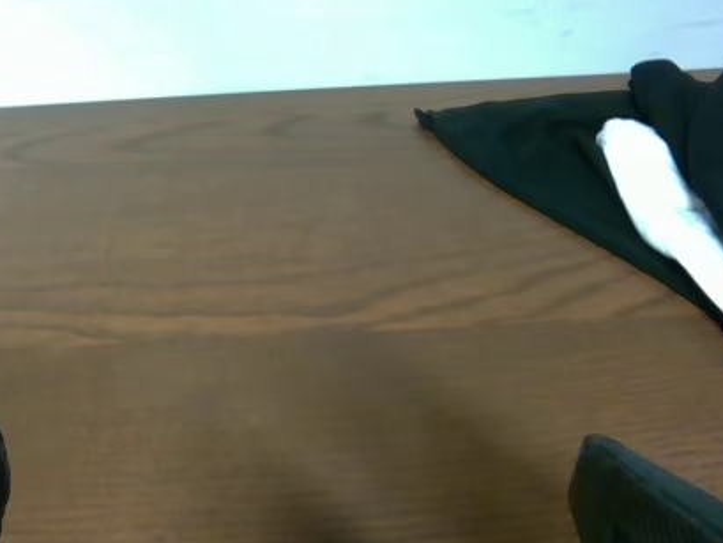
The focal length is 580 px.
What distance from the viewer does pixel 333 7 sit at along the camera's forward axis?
54.2cm

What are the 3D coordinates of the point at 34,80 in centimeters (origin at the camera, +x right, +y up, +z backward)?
(-33.2, 19.5, -54.3)

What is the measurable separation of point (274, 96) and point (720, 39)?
1.472 ft

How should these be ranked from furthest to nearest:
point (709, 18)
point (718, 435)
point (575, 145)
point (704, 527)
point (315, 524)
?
point (709, 18)
point (575, 145)
point (718, 435)
point (315, 524)
point (704, 527)

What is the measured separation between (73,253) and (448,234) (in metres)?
0.26

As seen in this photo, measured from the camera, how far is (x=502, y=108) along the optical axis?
1.743ft

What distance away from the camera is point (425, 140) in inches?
19.97

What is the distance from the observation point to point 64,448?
25.8 centimetres

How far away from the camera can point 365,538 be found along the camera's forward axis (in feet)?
0.78

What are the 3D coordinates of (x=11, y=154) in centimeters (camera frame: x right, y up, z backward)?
(-31.1, 10.4, -47.4)

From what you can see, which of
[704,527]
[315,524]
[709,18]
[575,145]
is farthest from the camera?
[709,18]

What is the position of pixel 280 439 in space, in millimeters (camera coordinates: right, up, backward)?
(-39, -80, -271)

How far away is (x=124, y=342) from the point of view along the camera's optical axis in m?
0.31

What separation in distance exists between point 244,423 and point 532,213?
0.26 metres

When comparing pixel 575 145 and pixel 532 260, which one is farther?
pixel 575 145

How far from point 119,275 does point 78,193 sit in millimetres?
118

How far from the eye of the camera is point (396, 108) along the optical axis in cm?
55.4

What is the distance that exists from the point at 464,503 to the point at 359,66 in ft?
1.49

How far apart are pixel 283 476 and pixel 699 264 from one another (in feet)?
0.89

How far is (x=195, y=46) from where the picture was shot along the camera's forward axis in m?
0.55

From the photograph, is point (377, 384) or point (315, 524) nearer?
point (315, 524)

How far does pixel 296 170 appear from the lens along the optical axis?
0.46m
